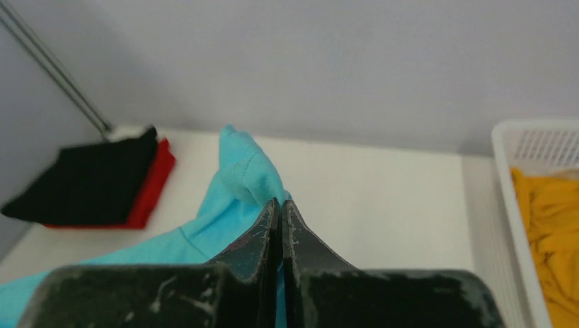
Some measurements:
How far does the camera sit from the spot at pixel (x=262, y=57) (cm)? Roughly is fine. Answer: 56 centimetres.
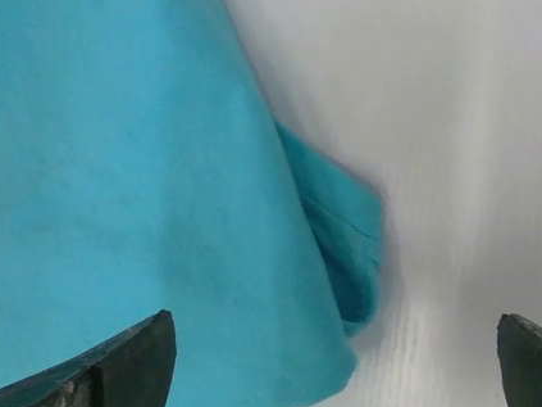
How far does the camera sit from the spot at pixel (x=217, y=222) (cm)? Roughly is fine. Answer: 22 centimetres.
